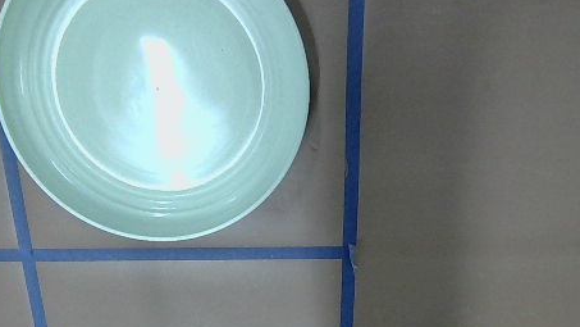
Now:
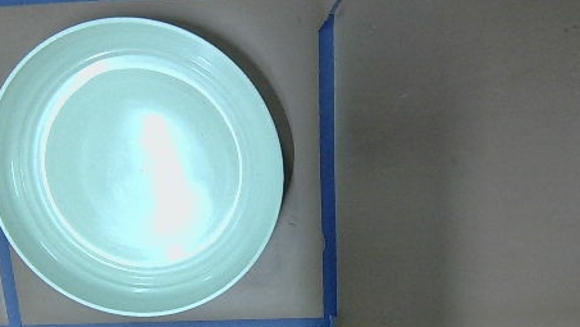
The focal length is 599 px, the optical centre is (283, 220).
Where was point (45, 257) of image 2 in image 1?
[57, 177]
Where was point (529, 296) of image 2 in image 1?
[553, 228]
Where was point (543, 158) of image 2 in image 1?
[579, 84]
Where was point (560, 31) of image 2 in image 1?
out of view
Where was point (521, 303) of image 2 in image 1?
[544, 235]
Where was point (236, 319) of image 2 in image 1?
[253, 247]
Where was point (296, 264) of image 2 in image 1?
[316, 191]
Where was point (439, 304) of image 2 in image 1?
[461, 235]
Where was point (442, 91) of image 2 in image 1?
[478, 9]
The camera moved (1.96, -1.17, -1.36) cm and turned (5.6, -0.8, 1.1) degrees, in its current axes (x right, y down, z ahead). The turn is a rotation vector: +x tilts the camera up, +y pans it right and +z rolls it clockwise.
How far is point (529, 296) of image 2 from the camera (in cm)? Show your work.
Match in image 1: (553, 228)
Lens distortion: small
Corrected for the turn = (553, 228) rotated by (-5.6, 0.8, -1.1) degrees = (565, 282)
Parallax in x = 565 - 529 = 36 px
Pixels from centre = 565 - 283 = 282 px
Depth = (focal length * move right - pixels from centre * move ahead) / parallax = (599 * 1.96 - 282 * (-1.36)) / 36 = (1174.04 - (-383.52)) / 36 = 1557.56 / 36 = 43.3 cm
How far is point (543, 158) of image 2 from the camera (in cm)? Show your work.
Match in image 1: (579, 84)
Lens distortion: small
Corrected for the turn = (579, 84) rotated by (-5.6, 0.8, -1.1) degrees = (582, 138)
Parallax in x = 582 - 543 = 39 px
Pixels from centre = 582 - 283 = 299 px
Depth = (focal length * move right - pixels from centre * move ahead) / parallax = (599 * 1.96 - 299 * (-1.36)) / 39 = (1174.04 - (-406.64)) / 39 = 1580.68 / 39 = 40.5 cm
